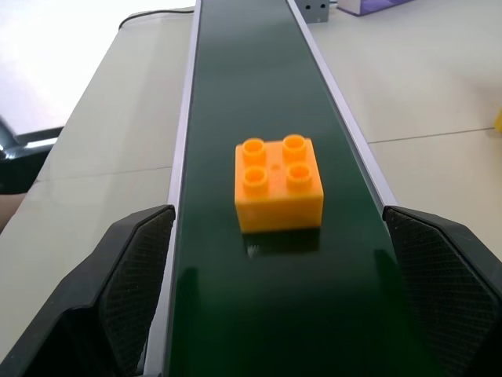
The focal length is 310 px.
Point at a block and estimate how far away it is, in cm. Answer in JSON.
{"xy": [279, 194], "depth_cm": 10.0}
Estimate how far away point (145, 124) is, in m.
0.302
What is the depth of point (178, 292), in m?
0.096
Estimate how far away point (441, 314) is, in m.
0.070
